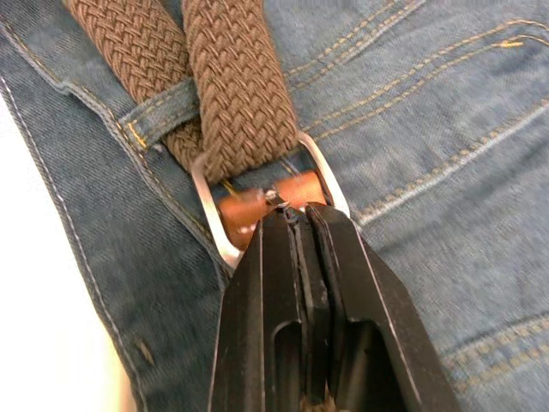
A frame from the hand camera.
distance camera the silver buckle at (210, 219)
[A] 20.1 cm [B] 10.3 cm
B
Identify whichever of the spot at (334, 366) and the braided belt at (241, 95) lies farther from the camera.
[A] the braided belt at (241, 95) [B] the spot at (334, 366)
A
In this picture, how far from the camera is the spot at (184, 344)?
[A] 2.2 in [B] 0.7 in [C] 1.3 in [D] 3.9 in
D
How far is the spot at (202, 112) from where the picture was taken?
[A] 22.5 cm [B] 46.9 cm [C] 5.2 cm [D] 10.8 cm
D
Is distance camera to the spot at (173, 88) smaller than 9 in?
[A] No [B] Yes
B
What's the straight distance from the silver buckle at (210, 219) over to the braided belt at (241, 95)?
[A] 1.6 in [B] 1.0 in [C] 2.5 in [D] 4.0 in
A
